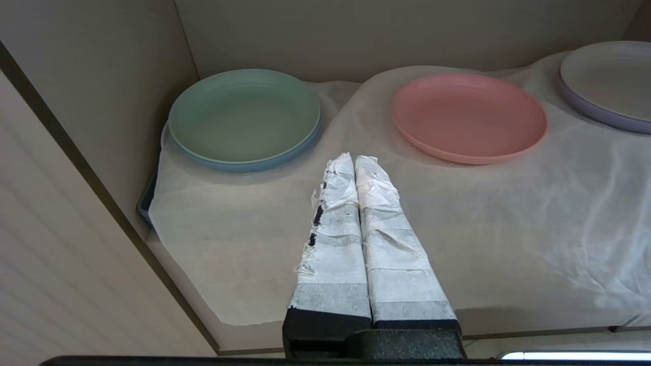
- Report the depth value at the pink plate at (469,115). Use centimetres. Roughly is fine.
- 47 centimetres
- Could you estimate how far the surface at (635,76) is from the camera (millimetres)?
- 485 millimetres
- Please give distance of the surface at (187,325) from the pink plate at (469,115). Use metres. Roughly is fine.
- 0.54 metres
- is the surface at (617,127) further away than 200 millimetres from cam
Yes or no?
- yes
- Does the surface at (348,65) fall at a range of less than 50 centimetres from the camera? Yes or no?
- no
